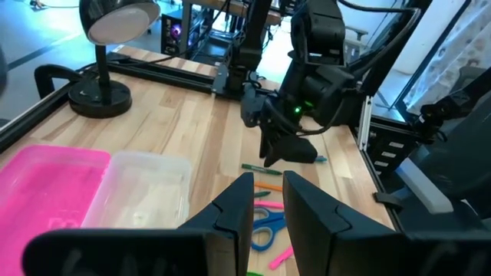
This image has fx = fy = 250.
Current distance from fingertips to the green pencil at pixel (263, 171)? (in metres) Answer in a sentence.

The separation between the fingertips and the green pencil at pixel (263, 171) measures 0.415 metres.

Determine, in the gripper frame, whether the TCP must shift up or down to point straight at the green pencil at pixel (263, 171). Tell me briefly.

Move the gripper down.

